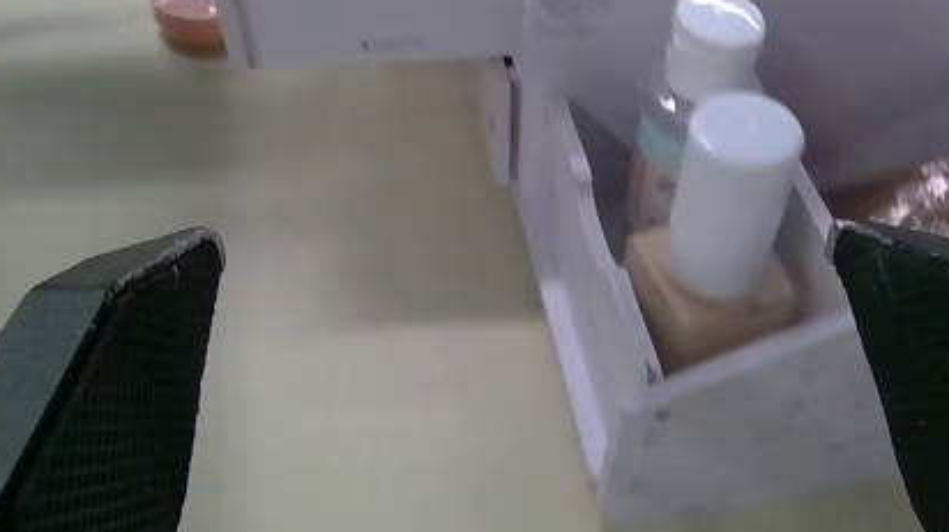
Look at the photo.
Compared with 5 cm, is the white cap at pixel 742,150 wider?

Nope.

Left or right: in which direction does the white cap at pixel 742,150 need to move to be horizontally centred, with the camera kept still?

Left.

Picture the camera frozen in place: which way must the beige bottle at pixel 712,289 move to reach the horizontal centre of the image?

Left.

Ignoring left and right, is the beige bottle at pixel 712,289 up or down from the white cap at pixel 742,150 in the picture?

Down.

